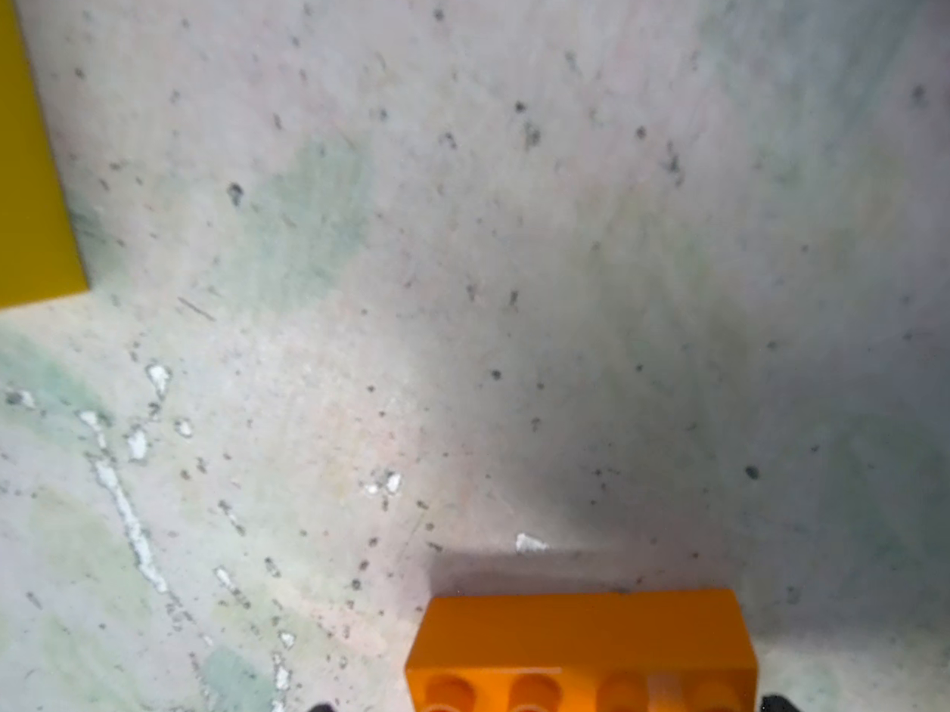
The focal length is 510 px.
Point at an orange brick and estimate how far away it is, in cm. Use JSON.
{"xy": [583, 696], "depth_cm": 9.3}
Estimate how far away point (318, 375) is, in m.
0.09
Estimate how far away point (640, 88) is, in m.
0.07
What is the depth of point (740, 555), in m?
0.10
